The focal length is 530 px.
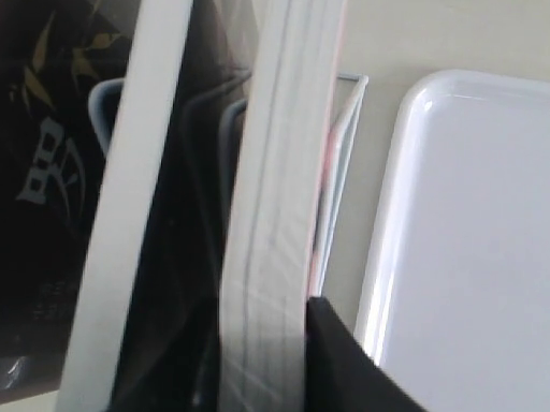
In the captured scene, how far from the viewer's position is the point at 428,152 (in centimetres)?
31.0

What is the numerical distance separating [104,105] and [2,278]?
0.057m

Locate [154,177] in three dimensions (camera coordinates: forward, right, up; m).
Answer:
(0.102, -0.023, 0.006)

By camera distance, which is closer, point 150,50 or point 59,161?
point 150,50

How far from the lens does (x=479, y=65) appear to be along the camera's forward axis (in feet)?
1.044

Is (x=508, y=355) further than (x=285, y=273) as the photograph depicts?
Yes

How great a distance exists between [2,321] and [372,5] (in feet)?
0.912

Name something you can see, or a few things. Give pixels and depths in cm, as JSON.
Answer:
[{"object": "pink-and-teal-spined book", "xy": [276, 175], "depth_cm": 9.2}, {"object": "white tray", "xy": [503, 282], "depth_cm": 29.5}]

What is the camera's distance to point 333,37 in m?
0.095

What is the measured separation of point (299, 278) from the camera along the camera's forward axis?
0.090 meters

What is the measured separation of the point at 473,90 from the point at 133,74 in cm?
25.5

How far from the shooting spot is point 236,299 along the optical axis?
9.0cm

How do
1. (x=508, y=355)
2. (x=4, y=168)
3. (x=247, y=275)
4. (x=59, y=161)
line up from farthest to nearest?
(x=508, y=355) > (x=59, y=161) > (x=4, y=168) > (x=247, y=275)

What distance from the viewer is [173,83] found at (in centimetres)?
10.5

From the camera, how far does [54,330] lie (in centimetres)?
17.8

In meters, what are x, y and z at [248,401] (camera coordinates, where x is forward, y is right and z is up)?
(0.077, -0.004, -0.028)

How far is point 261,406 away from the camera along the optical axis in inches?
3.43

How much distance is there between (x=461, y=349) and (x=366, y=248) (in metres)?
0.073
